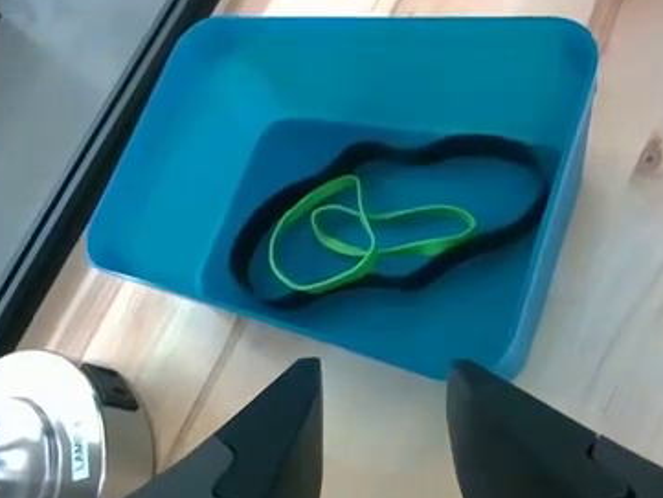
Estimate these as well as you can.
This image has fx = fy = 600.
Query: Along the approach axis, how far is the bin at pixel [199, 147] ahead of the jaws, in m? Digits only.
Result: 0.201
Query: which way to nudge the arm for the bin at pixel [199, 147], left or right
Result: left
